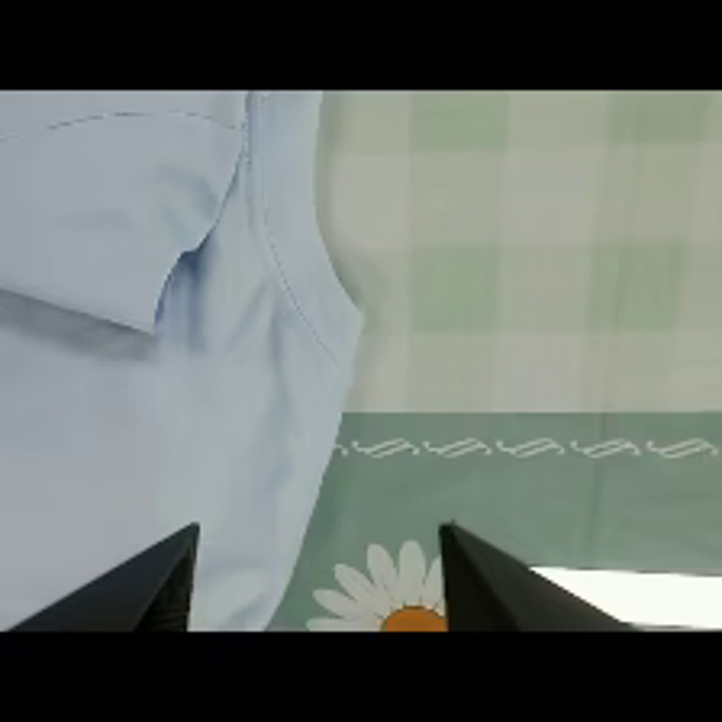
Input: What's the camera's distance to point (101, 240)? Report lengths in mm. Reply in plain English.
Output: Seen from the camera, point (101, 240) lies at a depth of 347 mm.
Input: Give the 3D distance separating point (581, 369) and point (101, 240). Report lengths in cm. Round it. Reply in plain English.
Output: The distance of point (581, 369) from point (101, 240) is about 24 cm.
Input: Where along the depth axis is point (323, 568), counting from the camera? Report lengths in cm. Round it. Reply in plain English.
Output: From the viewpoint of this photo, point (323, 568) is 40 cm away.
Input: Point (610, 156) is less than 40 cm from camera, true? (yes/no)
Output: Yes
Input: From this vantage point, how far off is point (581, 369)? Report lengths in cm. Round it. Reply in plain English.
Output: The range from the camera to point (581, 369) is 35 cm.
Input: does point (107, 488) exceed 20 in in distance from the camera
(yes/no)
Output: No
